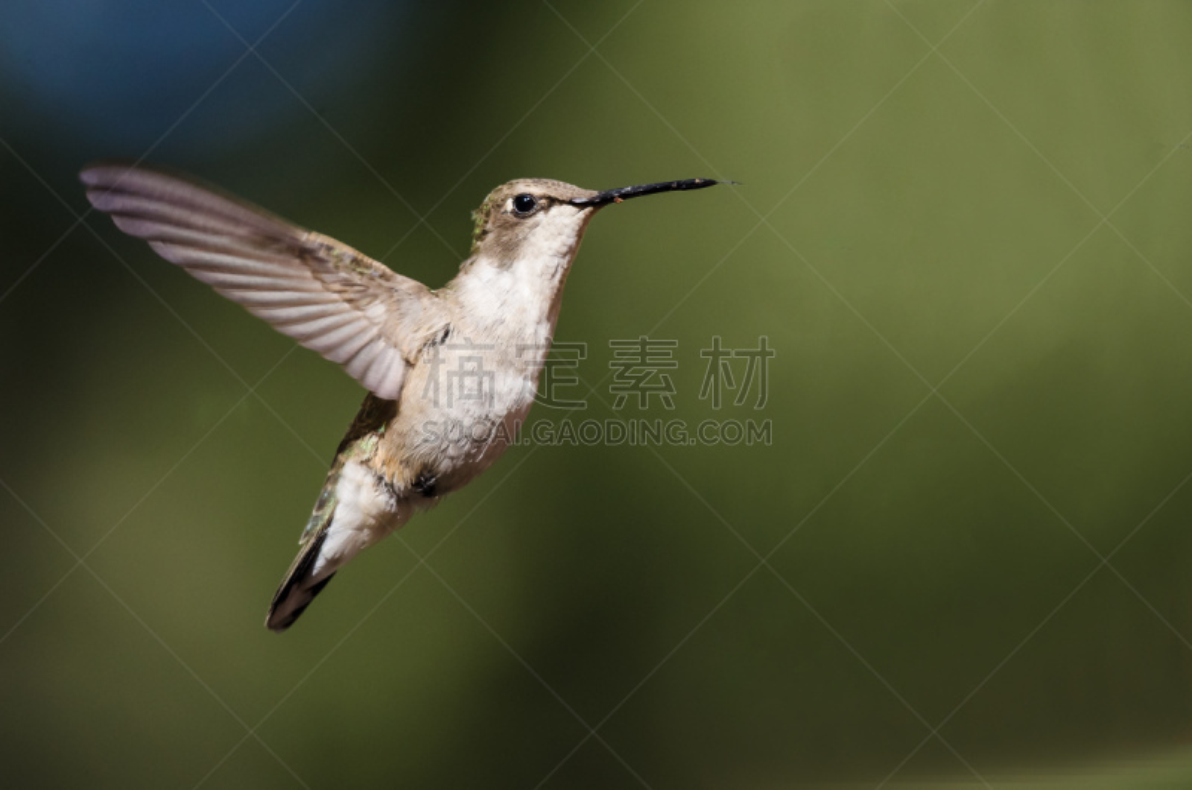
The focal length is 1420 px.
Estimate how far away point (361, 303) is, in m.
0.181
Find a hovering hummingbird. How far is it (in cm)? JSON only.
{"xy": [383, 337], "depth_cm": 18.2}
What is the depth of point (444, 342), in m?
0.183
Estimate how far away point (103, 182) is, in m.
0.157
